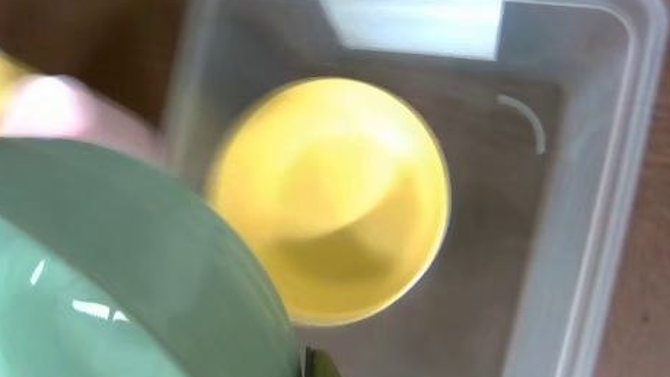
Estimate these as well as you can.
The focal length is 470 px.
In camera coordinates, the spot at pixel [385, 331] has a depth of 0.284m.
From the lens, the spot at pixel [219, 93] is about 0.244m away.
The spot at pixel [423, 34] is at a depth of 0.249m.
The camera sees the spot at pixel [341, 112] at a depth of 0.256m.
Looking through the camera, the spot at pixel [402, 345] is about 0.281m away.
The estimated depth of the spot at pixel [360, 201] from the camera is 0.267m.
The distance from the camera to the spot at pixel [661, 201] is 0.255m.
